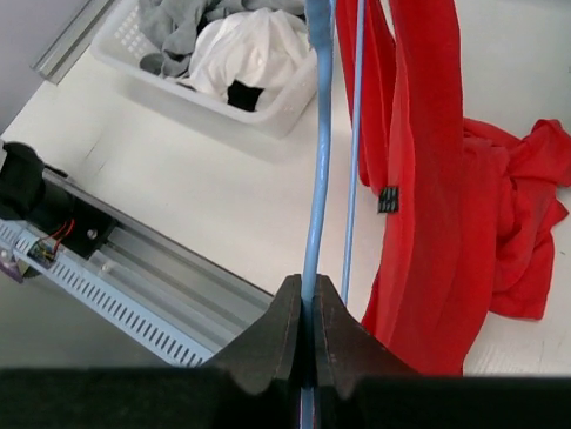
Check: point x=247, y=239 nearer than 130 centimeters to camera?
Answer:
Yes.
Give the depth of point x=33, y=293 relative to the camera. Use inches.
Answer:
26.2 inches.
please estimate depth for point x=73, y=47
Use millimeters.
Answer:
858 millimeters.
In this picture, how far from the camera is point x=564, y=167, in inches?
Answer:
18.0 inches.
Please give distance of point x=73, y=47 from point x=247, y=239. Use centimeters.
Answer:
54.3 centimeters.
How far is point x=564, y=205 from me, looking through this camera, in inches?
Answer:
19.2 inches.
